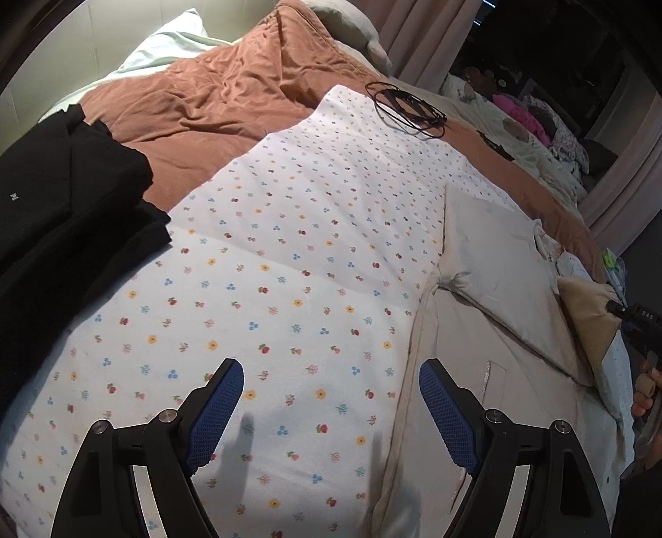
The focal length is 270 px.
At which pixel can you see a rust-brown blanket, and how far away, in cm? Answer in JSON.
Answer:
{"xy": [224, 98], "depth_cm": 45.7}

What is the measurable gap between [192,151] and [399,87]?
897 mm

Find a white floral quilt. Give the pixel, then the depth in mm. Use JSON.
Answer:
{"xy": [258, 301], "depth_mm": 209}

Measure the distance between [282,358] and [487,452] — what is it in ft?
0.51

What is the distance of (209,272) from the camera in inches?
8.31

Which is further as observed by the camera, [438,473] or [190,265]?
[190,265]

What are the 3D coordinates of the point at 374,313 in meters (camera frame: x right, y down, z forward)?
(0.040, 0.041, 0.239)

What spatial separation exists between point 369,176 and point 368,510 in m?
0.43

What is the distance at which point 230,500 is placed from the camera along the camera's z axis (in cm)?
10.8

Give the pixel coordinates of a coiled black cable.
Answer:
[408,106]

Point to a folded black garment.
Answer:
[60,215]

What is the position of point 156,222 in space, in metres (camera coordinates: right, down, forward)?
(-0.162, -0.047, 0.205)

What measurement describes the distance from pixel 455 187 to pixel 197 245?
1.571ft

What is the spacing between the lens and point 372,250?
11.43 inches

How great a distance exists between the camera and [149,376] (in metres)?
0.14

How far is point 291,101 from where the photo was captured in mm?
522

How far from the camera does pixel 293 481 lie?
5.10 inches

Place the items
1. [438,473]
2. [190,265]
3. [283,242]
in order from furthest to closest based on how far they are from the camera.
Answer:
[283,242]
[190,265]
[438,473]

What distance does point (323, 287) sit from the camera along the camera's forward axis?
9.43 inches

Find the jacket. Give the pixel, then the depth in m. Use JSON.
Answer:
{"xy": [499, 292], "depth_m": 0.323}

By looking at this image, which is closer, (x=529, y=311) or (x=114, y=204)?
(x=114, y=204)

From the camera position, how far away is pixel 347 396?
0.587 feet
